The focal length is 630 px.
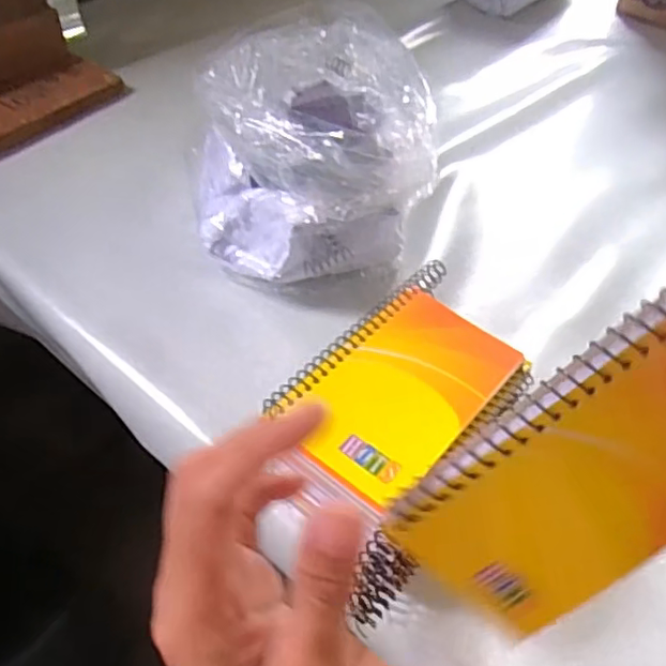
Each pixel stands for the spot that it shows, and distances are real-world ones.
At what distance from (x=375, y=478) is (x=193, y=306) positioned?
280 millimetres

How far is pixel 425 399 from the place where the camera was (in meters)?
0.32

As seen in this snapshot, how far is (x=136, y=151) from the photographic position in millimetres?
664

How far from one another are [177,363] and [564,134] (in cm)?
53.0

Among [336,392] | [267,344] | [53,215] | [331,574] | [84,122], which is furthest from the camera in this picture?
[84,122]

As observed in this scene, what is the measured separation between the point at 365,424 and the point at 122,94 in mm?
560

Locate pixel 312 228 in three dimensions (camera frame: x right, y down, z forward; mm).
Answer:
(-14, -75, 461)

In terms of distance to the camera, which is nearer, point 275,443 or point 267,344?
point 275,443

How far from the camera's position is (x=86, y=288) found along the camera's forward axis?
0.53m

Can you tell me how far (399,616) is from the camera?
36.4 centimetres

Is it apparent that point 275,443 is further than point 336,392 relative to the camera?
No

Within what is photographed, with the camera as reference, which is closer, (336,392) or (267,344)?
(336,392)

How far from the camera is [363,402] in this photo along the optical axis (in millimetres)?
321

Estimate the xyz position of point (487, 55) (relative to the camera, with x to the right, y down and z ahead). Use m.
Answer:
(0.210, -0.372, 0.847)

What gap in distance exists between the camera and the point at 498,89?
2.639 feet

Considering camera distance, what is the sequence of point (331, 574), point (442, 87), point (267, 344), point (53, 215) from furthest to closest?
point (442, 87) → point (53, 215) → point (267, 344) → point (331, 574)

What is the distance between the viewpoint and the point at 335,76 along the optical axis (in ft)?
1.71

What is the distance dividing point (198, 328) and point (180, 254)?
91mm

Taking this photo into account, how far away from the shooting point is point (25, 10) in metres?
0.69

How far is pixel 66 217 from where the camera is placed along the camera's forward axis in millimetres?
595

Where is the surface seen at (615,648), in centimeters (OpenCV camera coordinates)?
(16.6, 18.6, 34.9)

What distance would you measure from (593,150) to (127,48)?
22.06 inches

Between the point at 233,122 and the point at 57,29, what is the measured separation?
0.42 metres
